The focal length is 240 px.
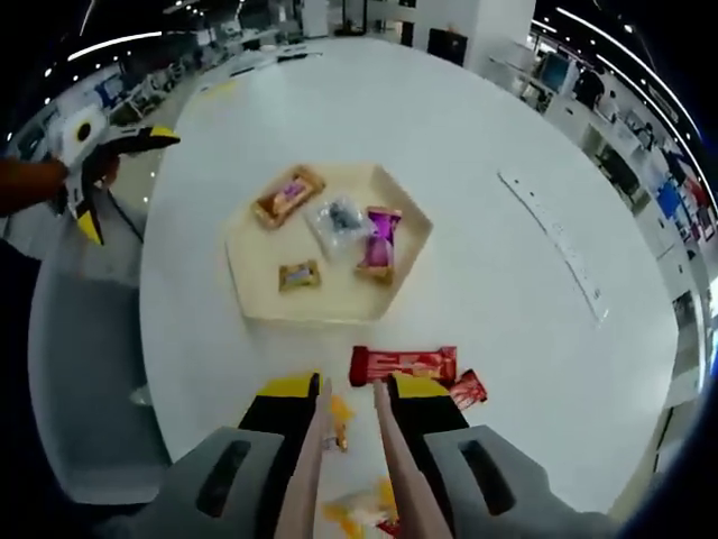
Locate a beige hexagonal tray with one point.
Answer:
[252,285]

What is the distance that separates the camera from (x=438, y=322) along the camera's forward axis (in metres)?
0.218

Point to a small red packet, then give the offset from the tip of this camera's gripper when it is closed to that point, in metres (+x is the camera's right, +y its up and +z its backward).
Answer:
[468, 389], offset (0.088, -0.048, -0.046)

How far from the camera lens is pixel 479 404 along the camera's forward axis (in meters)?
0.179

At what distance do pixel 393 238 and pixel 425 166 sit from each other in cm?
16.3

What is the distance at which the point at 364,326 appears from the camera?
0.218m

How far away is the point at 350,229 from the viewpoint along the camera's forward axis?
0.240 metres

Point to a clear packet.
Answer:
[337,218]

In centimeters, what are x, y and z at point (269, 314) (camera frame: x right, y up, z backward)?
(-8.3, -4.3, -22.0)

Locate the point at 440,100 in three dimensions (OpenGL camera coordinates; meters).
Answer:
(0.217, 0.435, -0.463)

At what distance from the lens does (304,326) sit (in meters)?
0.217

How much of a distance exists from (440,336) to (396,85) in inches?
25.15

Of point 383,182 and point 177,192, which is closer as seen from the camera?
point 383,182

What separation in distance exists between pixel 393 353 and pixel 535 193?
1.209 feet

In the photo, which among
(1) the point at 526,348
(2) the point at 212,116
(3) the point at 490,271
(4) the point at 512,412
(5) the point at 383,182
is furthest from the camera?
(2) the point at 212,116

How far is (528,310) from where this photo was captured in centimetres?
22.0

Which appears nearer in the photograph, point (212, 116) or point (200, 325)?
point (200, 325)

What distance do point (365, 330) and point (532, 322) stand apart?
19.4 cm

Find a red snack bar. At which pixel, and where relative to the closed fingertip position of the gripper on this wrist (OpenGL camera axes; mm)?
(404, 363), offset (31, -23, -62)

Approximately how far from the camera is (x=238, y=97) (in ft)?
1.656

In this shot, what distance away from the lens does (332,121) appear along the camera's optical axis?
387 millimetres

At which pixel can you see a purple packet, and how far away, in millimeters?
(381, 241), 232 millimeters

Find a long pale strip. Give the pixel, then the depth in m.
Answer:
(555, 241), 0.265 m
